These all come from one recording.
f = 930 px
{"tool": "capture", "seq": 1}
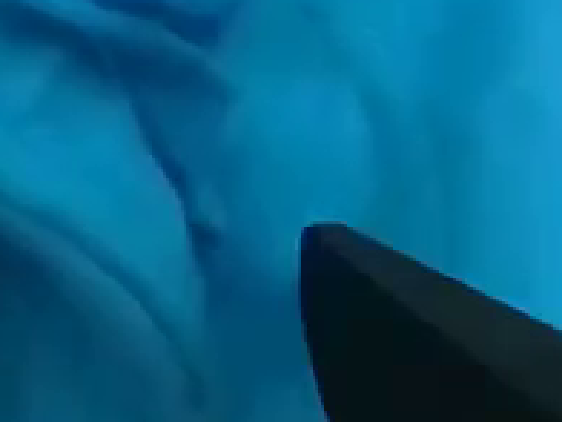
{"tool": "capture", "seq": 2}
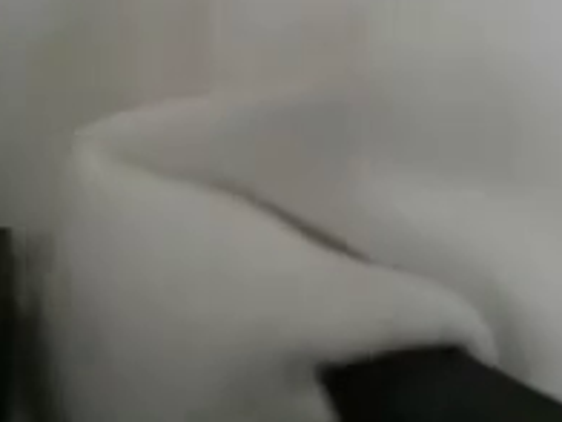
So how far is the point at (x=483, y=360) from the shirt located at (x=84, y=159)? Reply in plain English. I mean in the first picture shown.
distance from the point at (x=483, y=360) to the shirt located at (x=84, y=159) is roughly 47 millimeters
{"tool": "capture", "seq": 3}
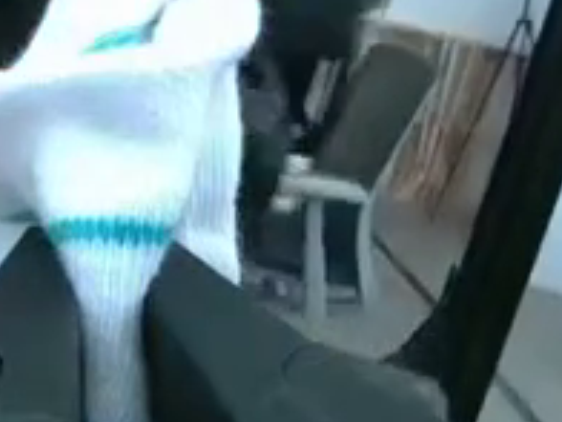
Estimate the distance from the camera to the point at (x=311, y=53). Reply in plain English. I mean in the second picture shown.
The scene depth at the point at (x=311, y=53) is 102 millimeters.
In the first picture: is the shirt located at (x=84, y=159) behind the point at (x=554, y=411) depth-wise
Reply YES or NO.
YES
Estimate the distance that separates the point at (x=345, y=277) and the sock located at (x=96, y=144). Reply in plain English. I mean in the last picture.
As the crow flies, the point at (x=345, y=277) to the sock located at (x=96, y=144) is 2767 millimeters.
